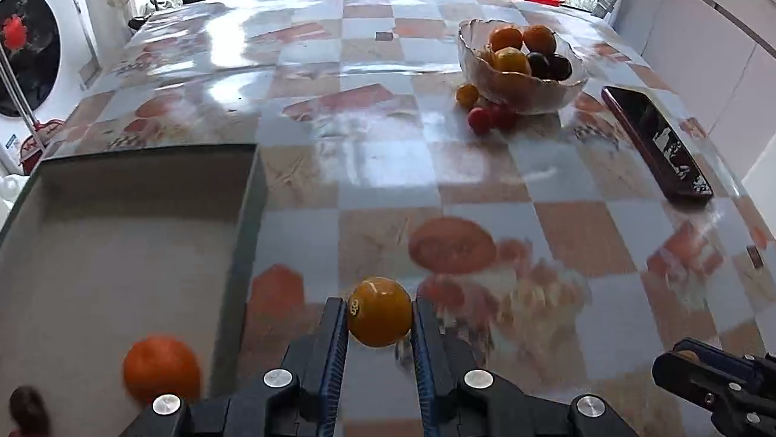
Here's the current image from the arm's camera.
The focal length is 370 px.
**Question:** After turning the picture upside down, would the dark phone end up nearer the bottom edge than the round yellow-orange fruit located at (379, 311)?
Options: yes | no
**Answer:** yes

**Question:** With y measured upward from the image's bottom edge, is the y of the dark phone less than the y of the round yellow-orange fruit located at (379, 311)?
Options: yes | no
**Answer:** no

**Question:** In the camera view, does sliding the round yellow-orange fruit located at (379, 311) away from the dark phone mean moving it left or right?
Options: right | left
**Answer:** left

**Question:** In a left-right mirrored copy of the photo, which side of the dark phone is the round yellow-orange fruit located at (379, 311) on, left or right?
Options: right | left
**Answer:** right

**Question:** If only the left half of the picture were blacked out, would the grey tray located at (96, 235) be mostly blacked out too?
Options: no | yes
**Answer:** yes

